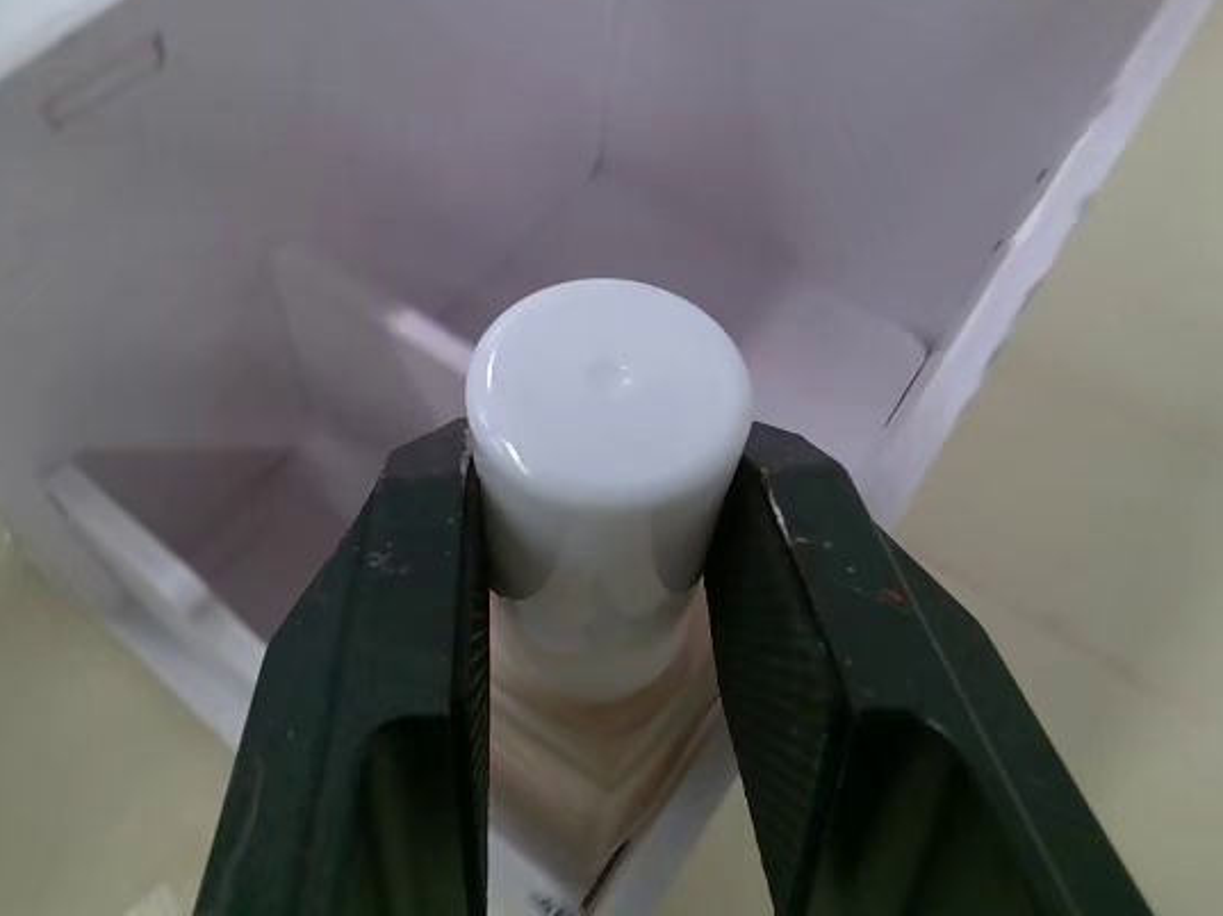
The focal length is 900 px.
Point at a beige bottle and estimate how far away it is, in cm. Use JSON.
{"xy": [606, 383], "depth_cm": 8.0}
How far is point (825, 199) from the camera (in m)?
0.217
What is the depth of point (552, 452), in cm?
7.5
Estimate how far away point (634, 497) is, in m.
0.073
